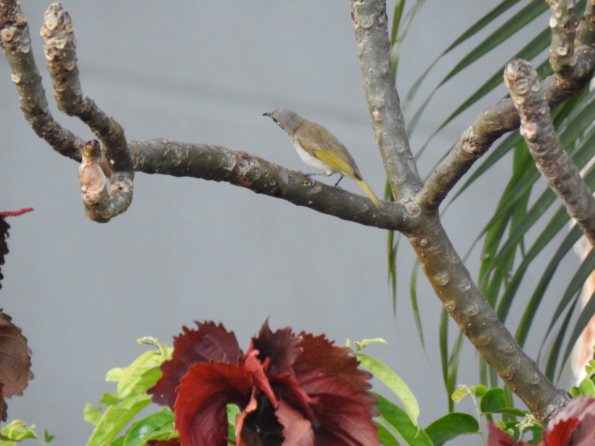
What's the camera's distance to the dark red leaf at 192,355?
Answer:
772 mm
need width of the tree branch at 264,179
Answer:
30 mm
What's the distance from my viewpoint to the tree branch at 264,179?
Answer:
882 mm
